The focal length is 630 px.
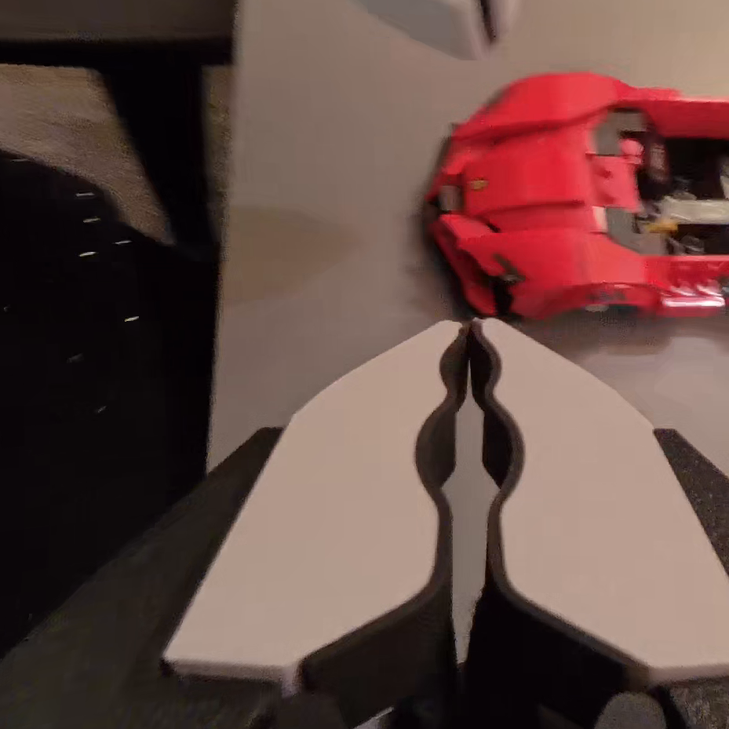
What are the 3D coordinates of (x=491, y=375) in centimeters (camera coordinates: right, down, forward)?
(2.3, 0.2, 10.7)

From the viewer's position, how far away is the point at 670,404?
168 millimetres

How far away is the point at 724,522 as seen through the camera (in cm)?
7.3

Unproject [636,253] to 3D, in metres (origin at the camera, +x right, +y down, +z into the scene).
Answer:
(0.072, -0.029, 0.155)

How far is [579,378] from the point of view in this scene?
0.335ft

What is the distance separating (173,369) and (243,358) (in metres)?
0.019

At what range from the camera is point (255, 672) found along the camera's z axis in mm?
66

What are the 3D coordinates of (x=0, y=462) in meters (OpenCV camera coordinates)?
(-0.086, 0.024, 0.174)

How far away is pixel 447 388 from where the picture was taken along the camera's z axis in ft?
0.340

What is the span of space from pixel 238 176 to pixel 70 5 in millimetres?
138

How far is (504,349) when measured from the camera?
112mm

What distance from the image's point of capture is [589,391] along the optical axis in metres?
0.099

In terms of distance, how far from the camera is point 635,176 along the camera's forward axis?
6.76 inches

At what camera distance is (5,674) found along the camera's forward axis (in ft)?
0.518
